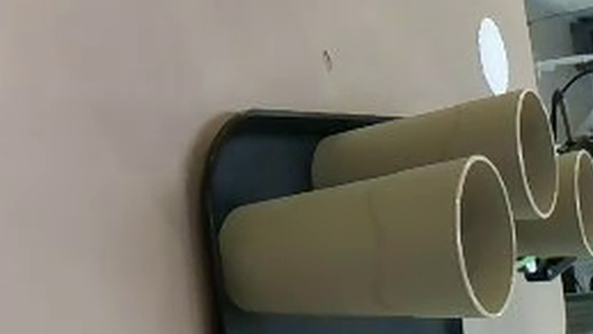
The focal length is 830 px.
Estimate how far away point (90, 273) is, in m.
0.389
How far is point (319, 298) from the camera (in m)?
0.450
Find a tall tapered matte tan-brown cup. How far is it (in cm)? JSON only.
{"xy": [415, 243], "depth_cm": 40.9}
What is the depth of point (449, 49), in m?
0.863
